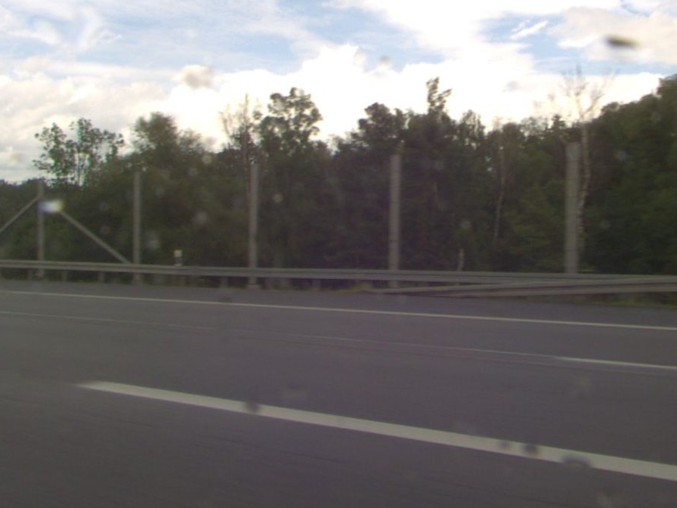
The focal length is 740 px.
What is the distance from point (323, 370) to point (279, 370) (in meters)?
0.48

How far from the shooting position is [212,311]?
48.6 feet

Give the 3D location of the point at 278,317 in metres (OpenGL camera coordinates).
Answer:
(-1.09, -1.12, -13.81)

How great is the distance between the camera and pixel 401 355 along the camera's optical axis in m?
9.16

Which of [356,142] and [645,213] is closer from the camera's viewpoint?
[645,213]

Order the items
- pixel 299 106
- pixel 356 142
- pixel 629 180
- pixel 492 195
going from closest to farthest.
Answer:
1. pixel 629 180
2. pixel 356 142
3. pixel 299 106
4. pixel 492 195

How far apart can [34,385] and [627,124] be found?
69094 millimetres

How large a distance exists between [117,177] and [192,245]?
24.0 feet

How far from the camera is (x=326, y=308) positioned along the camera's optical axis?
1581 cm

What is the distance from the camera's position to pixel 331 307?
15.8 m

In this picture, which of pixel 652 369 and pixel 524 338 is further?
pixel 524 338

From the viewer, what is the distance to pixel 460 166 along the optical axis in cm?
6406

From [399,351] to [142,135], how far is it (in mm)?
56757

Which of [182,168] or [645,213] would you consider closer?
[645,213]

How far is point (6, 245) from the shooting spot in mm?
77471

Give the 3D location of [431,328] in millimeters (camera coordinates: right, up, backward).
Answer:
(1514, -1148, -11887)

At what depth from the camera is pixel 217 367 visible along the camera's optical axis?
334 inches

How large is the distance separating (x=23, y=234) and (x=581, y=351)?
7772cm

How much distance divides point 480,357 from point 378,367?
4.71 feet

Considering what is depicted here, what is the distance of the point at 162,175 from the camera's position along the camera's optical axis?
57587 mm

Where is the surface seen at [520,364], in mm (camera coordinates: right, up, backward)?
(2100, -1219, -8440)

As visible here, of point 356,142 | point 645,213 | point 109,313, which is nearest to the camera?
point 109,313

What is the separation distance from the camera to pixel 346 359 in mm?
9054
